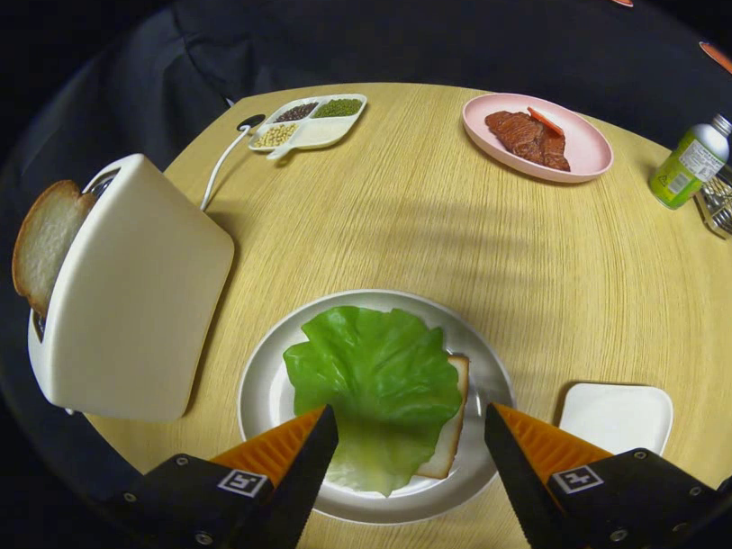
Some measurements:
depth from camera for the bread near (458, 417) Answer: 174mm
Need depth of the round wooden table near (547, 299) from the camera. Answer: 220mm
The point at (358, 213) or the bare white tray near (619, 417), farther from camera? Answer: The point at (358, 213)
